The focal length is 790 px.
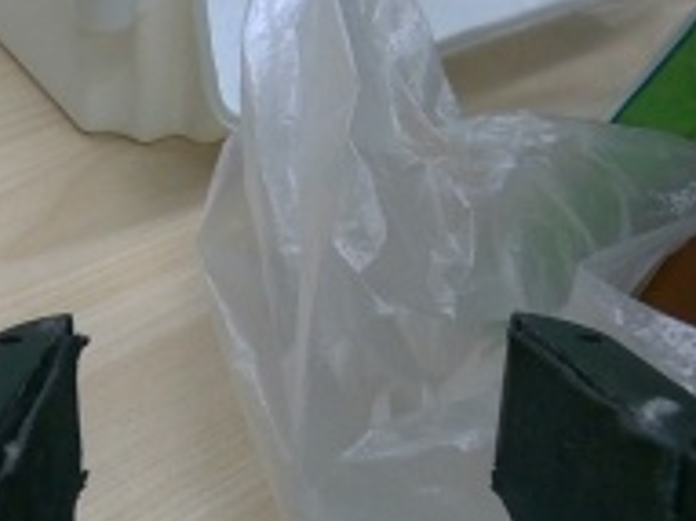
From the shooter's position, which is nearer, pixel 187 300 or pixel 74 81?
pixel 187 300

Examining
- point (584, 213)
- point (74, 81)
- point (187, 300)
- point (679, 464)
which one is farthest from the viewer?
point (74, 81)

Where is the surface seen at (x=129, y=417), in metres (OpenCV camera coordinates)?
(-0.057, 0.041, 0.198)

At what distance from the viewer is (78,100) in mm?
258

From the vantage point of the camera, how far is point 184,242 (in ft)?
0.81

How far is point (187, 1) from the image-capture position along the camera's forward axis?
22.8 cm

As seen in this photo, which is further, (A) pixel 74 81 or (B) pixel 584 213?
(A) pixel 74 81

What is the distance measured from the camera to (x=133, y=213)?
0.827 ft

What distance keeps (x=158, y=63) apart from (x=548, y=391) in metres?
0.19

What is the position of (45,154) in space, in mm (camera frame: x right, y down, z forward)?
(-105, -37, 264)

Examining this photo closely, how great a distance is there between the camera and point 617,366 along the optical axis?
89 millimetres

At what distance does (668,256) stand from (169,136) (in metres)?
0.17

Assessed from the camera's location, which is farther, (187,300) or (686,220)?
(187,300)

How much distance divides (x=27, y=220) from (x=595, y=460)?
205 millimetres

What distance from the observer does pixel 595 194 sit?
0.18 m

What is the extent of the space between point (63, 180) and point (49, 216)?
0.061 feet

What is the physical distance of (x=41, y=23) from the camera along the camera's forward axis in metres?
0.25

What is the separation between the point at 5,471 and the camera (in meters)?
0.07

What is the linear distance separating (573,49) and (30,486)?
32.8cm

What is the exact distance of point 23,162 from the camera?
259 millimetres

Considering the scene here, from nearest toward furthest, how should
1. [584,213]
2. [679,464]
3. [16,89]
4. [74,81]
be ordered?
[679,464] < [584,213] < [74,81] < [16,89]

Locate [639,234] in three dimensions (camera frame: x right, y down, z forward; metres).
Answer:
(0.061, -0.005, 0.178)

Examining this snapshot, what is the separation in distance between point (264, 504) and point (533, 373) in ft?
0.37
